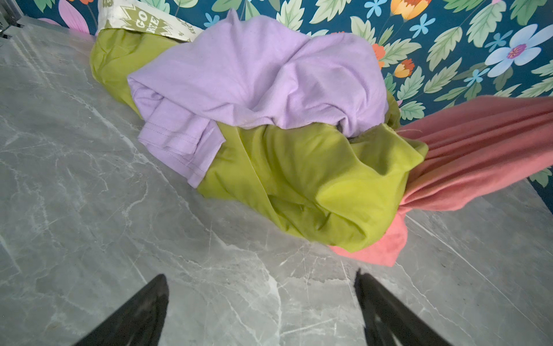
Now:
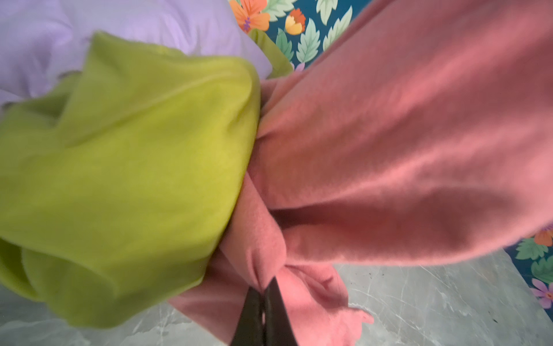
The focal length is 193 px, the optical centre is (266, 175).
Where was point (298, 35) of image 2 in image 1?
[404, 78]
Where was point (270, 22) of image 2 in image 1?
[383, 68]
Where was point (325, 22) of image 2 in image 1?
[432, 69]
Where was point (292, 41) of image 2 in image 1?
[397, 83]
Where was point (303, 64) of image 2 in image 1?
[401, 101]
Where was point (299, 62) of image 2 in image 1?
[398, 99]
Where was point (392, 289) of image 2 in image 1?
[488, 324]
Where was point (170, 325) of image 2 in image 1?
[311, 280]
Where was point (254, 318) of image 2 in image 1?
on the gripper
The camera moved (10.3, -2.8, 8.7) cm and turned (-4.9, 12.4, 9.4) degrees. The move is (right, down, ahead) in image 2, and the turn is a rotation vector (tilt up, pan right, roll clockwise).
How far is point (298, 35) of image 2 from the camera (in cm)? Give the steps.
In image 1: (404, 78)
Lens distortion: small, but non-square pixels can throw off triangulation
Depth by eye ≈ 34.4 cm
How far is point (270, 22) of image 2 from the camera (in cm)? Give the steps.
In image 1: (383, 68)
Lens distortion: small, but non-square pixels can throw off triangulation
Depth by eye ≈ 31.4 cm
